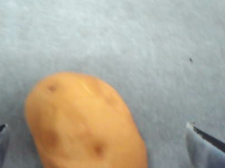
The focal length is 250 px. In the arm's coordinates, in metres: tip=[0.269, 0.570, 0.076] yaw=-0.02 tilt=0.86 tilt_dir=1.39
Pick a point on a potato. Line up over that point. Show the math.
Potato: pixel (86, 142)
Going straight down, the gripper lands at: (101, 130)
Offset right in the picture ≈ -0.008 m
Offset up in the picture ≈ -0.007 m
Picture right, in the arm's axes = (cos(yaw), sin(yaw)) = (cos(-0.02), sin(-0.02)) = (1.000, -0.020)
Picture up, in the arm's axes = (-sin(yaw), cos(yaw)) = (0.020, 1.000)
Move = offset right × picture right + offset up × picture up = -0.008 × (1.000, -0.020) + (-0.007) × (0.020, 1.000) = (-0.008, -0.007) m
Target = tip + move = (0.269, 0.570) + (-0.008, -0.007) = (0.261, 0.563) m
Length of the move = √((-0.008)² + (-0.007)²) = 0.011 m
Lined up before moving (within 0.02 m)? 0.011 < 0.02, so yes
